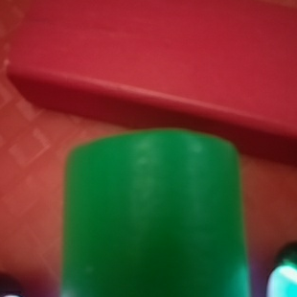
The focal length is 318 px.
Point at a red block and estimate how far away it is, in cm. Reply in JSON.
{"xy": [243, 109], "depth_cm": 5.9}
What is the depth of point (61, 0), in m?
0.065
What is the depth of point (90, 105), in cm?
6.9
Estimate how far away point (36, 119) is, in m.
0.077
